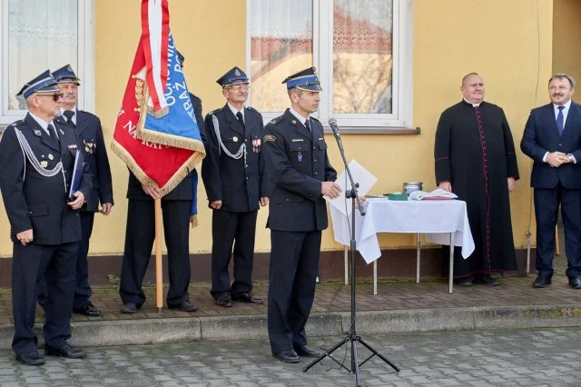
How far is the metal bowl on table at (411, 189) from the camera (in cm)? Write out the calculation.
Endpoints: (402, 188), (422, 188)
Real size: about 20.0 cm
Apparent size = 422 - 402 = 20 px
Focal length: about 1420 px
Distance from the camera = focal length * real size / apparent size = 1420 * 20.0 / 20 = 1420.0 cm
